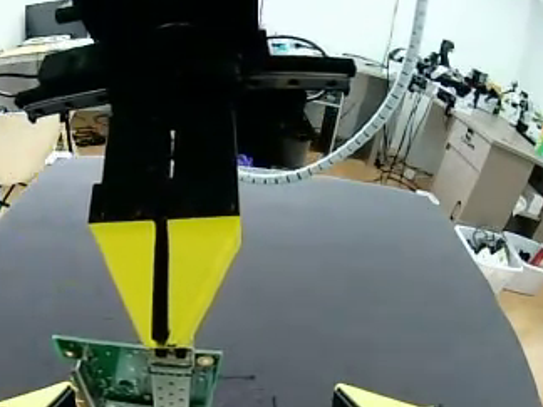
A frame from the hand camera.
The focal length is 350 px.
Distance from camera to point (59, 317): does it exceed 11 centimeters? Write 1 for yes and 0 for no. 1
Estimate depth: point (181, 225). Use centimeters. 10.8 centimeters from the camera.
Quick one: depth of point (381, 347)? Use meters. I'd estimate 0.317 meters.
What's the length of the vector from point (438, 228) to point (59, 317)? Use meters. Looks like 0.552 meters.
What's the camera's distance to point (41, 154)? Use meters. Depth: 1.154 meters.
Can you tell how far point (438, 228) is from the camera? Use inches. 21.4 inches.
